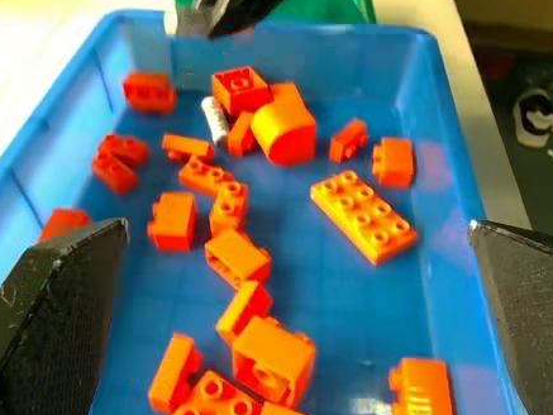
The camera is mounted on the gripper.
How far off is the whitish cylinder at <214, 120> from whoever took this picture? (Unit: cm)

33.4

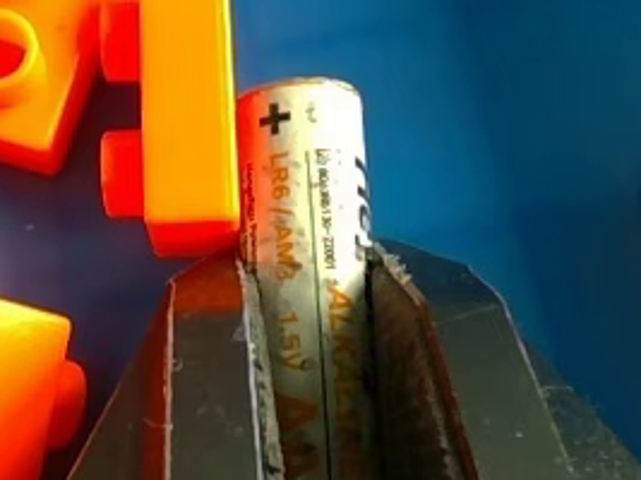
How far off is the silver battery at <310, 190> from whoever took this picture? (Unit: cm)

9.4

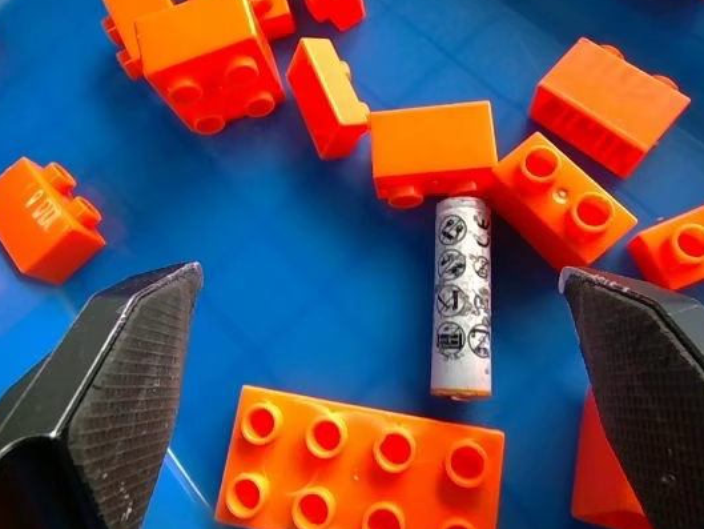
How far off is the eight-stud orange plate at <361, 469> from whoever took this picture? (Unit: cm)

11.7

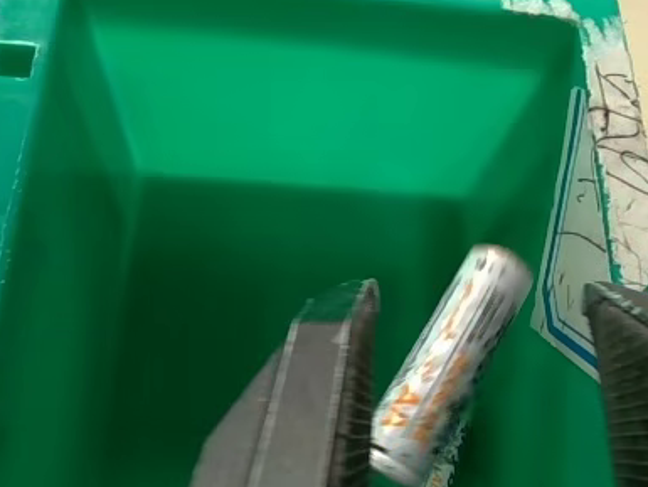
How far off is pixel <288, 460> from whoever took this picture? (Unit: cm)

6.2

